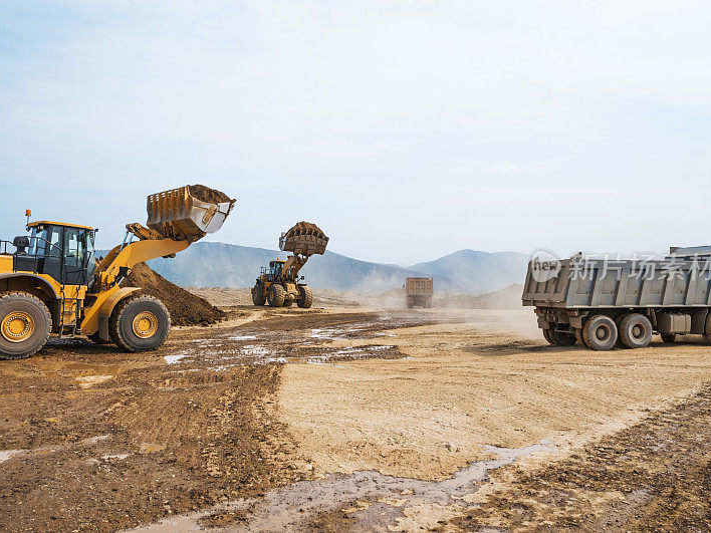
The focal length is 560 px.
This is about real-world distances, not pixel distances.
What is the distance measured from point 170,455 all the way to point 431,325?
17.9 meters

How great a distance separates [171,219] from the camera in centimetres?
1377

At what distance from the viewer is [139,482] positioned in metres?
4.70

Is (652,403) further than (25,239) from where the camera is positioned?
No

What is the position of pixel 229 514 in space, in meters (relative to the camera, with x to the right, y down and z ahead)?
(-0.94, 1.85, 4.15)

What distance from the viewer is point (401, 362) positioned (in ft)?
39.4

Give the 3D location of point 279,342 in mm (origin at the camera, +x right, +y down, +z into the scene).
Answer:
(-2156, 2174, 15816)

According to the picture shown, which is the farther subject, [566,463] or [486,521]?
[566,463]

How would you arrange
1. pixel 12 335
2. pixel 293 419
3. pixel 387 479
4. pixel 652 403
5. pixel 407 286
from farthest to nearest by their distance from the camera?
pixel 407 286 > pixel 12 335 > pixel 652 403 > pixel 293 419 > pixel 387 479

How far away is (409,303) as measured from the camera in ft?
133

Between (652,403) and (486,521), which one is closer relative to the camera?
(486,521)

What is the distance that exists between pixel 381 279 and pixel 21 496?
74.2 metres

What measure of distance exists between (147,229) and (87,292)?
2405 mm

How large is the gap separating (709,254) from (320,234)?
2119cm

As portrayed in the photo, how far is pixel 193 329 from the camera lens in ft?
63.6

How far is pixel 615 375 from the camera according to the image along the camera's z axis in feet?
32.7

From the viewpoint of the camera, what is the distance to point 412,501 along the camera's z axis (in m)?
4.45

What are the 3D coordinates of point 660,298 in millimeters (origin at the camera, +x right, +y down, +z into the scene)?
(7794, 825, 14277)

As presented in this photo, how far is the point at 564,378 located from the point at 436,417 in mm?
3707

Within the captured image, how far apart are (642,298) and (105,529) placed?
44.8 ft

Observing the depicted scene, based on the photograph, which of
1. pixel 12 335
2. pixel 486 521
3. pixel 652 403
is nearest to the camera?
pixel 486 521

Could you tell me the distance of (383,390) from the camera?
8385 mm

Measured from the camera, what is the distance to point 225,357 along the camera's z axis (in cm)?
1245
